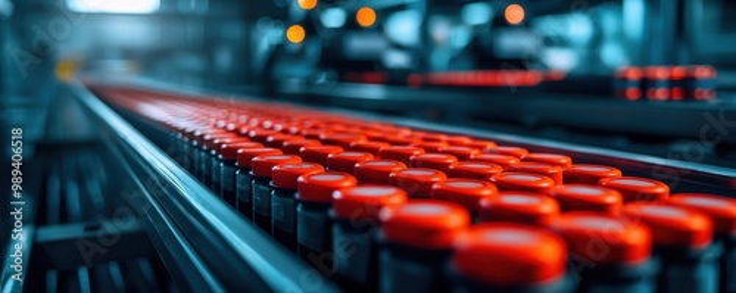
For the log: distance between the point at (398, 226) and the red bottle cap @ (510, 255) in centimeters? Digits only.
3.5

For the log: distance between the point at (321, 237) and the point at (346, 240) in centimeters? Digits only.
1.4

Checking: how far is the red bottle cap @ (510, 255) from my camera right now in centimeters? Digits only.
25.0

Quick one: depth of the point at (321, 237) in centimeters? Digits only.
30.0

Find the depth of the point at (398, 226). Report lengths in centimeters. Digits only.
26.7

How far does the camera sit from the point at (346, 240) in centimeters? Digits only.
28.9

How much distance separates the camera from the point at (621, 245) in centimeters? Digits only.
26.2

